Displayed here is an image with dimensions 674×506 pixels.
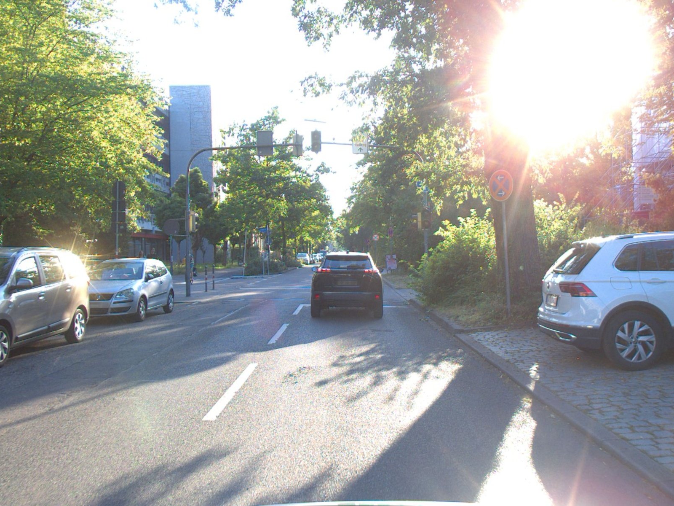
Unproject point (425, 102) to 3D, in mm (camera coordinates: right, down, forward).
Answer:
(1785, -2883, 13622)

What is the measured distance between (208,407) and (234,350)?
4.22 metres

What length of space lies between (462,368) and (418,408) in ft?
8.56

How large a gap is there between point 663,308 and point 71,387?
7.26 m

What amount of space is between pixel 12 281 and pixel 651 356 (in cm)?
897

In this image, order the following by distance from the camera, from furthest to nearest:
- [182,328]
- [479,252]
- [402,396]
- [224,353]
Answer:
[479,252] → [182,328] → [224,353] → [402,396]

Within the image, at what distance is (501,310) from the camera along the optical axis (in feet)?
44.7

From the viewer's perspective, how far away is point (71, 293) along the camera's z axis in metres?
12.2

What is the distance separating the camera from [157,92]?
962 inches

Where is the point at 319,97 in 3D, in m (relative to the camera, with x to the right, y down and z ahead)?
(-0.35, -3.07, 14.09)

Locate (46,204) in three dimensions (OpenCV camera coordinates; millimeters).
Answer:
(-10774, -1722, 25571)

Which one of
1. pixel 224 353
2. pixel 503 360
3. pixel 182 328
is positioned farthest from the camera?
pixel 182 328

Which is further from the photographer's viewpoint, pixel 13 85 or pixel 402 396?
pixel 13 85

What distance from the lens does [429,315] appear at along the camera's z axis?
17.3 m

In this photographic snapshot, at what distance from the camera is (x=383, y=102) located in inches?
544

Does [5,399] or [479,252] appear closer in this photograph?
[5,399]

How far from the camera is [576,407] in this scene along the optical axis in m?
6.83

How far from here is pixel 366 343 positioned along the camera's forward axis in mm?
11895

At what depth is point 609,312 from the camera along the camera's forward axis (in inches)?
330

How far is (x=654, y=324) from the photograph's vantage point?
7.87 meters

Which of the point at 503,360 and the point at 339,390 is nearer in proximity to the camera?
the point at 339,390

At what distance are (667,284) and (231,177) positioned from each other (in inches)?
1907

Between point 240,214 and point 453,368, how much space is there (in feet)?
150
